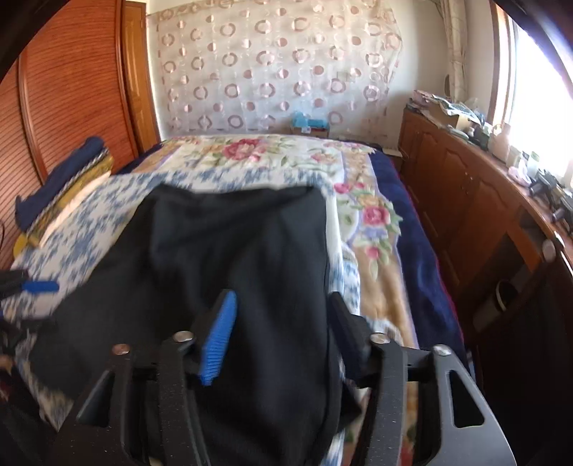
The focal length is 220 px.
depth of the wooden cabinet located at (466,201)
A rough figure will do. 862 mm
